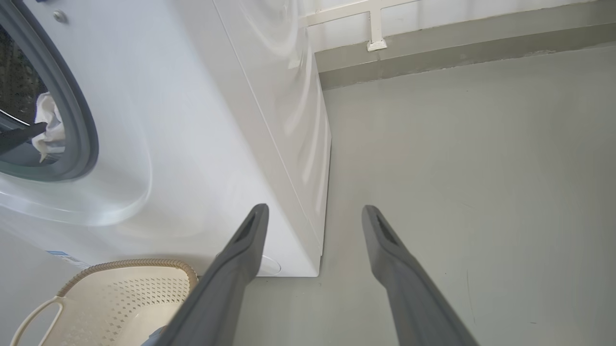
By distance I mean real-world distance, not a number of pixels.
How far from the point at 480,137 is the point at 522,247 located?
0.880 feet

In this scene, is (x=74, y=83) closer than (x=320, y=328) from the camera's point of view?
Yes

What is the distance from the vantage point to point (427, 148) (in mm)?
546

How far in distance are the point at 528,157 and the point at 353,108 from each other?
0.451m

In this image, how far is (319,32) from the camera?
89.3 centimetres

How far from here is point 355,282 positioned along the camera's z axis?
15.33 inches

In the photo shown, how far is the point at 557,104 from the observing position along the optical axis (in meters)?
0.525

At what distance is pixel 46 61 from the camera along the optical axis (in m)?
0.178

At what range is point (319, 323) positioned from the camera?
0.364m

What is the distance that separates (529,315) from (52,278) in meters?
0.985

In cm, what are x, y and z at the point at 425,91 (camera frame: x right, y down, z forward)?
(35.7, -24.4, 70.8)

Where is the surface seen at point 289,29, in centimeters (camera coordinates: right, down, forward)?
(-2.6, -20.8, 34.1)

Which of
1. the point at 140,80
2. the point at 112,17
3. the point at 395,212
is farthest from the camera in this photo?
the point at 395,212

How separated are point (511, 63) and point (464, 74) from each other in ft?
0.476

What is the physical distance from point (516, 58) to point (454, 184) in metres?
0.574

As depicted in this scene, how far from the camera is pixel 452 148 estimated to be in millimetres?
527

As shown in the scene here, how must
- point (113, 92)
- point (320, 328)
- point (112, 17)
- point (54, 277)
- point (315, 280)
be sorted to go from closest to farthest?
1. point (112, 17)
2. point (113, 92)
3. point (320, 328)
4. point (315, 280)
5. point (54, 277)

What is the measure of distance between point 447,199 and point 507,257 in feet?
0.424

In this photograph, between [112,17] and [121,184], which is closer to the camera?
[112,17]

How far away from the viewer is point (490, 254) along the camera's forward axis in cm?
35.7

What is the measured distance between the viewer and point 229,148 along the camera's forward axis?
0.664 ft

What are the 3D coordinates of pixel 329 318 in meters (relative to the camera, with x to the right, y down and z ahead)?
(0.035, 0.229, 0.365)
